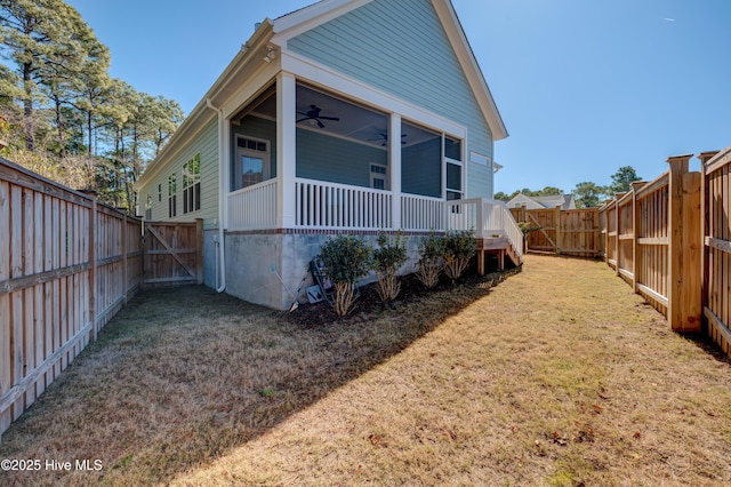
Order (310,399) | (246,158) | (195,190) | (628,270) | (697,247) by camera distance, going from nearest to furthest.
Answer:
(310,399)
(697,247)
(628,270)
(246,158)
(195,190)

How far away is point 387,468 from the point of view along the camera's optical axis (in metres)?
1.92

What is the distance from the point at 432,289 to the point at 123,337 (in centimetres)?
512

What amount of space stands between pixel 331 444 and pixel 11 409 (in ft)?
7.82

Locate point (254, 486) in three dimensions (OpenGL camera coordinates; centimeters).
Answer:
(-63, -138, -178)

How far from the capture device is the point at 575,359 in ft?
10.7

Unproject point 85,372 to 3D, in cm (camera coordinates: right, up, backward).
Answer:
(-291, -133, -324)

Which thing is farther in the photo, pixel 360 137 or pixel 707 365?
pixel 360 137

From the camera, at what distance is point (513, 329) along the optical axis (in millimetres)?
4160

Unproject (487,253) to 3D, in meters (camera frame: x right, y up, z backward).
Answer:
(3.29, -0.26, -8.45)

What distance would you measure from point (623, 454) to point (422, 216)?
20.7 feet

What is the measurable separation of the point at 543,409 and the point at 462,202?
20.3 ft

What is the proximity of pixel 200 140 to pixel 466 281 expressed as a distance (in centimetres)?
869

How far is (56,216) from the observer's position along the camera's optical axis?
3109 millimetres

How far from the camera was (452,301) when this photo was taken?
5.50 meters

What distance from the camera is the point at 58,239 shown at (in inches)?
124

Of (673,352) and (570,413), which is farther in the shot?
(673,352)

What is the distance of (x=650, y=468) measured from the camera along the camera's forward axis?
1846 millimetres

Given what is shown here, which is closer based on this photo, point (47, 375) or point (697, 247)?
point (47, 375)

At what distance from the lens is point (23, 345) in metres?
2.43

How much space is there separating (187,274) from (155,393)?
716cm

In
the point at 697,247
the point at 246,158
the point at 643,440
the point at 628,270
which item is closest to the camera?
the point at 643,440

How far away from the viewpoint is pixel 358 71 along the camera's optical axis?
6.78 metres
